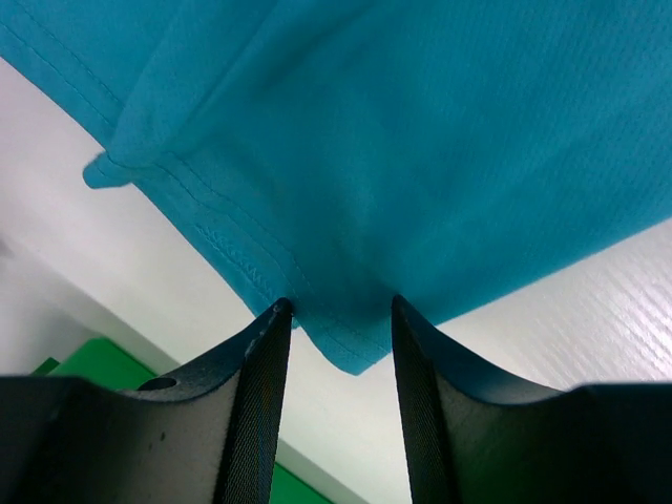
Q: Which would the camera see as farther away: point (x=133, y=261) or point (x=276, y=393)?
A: point (x=133, y=261)
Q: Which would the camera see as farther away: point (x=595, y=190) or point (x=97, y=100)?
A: point (x=97, y=100)
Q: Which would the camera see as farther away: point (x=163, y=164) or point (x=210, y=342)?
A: point (x=210, y=342)
